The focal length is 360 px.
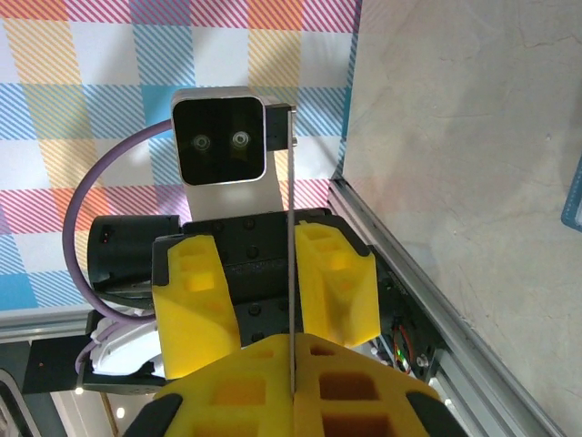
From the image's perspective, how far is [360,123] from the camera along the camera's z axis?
54.7cm

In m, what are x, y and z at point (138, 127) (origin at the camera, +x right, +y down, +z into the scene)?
(-0.251, -0.157, 0.602)

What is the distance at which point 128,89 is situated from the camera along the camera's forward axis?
0.573m

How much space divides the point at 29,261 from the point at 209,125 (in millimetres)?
698

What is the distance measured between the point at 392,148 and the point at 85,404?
16.365 ft

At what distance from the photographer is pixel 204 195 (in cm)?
19.1

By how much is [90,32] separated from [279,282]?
54.4 cm

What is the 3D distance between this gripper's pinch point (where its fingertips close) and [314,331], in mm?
61

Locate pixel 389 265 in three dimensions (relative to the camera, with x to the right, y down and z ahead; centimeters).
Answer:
(13.6, 6.0, 47.2)

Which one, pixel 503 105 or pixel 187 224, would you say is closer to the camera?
pixel 187 224

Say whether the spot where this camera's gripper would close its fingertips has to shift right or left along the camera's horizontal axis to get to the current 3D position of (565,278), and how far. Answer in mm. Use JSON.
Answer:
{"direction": "right", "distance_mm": 179}

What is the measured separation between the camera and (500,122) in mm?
276

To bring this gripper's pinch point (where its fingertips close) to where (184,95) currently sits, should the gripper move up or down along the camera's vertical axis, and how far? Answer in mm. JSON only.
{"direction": "up", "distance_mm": 92}

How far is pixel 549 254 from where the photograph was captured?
0.240 m

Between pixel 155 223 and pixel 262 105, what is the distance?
0.129 m

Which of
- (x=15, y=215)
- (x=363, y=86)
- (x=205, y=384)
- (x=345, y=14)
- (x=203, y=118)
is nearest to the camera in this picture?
(x=205, y=384)

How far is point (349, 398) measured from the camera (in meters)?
0.072

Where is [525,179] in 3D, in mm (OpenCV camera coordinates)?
(172, -29, 256)

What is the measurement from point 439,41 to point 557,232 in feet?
0.708

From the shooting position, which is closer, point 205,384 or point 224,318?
point 205,384

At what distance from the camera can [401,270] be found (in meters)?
0.440

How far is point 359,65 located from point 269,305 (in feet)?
1.524

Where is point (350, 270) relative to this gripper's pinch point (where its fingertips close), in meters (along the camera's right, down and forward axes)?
(0.022, -0.016, 0.041)

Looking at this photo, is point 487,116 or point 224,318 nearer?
point 224,318

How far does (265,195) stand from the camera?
0.200 m

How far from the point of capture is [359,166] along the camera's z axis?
0.560 meters

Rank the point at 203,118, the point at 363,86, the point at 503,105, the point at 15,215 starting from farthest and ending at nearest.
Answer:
the point at 15,215 → the point at 363,86 → the point at 503,105 → the point at 203,118
